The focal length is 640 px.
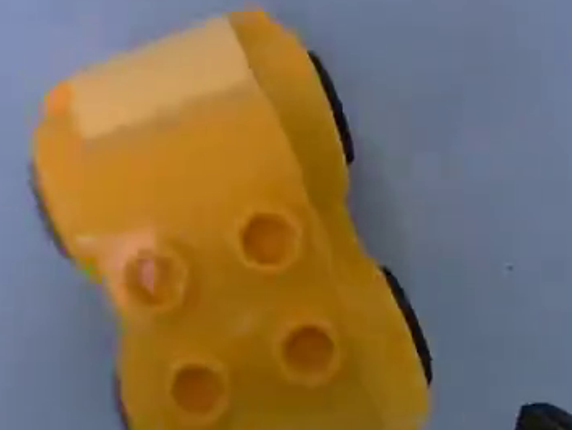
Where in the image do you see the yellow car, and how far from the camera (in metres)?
[222, 272], 0.100 metres

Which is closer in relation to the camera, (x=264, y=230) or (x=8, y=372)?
(x=264, y=230)

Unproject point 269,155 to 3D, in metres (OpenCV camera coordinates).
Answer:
(-0.003, -0.009, 0.102)

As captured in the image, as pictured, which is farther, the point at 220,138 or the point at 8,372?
the point at 8,372

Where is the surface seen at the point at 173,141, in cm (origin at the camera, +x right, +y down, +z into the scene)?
(-1.8, -1.2, 10.2)

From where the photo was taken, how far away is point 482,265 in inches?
6.02

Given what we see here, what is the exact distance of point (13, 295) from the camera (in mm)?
146

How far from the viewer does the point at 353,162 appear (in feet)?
0.492

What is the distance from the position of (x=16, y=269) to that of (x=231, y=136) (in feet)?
0.249

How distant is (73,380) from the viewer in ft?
0.486

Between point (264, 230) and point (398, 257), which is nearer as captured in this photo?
point (264, 230)

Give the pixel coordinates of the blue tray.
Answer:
(561,141)

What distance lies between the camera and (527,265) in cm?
15.3

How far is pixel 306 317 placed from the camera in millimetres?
100

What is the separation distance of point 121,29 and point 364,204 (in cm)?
7.0

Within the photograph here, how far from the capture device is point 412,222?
15.2cm

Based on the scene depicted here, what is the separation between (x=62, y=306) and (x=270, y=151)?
0.076m

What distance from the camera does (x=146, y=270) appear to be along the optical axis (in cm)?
9.8
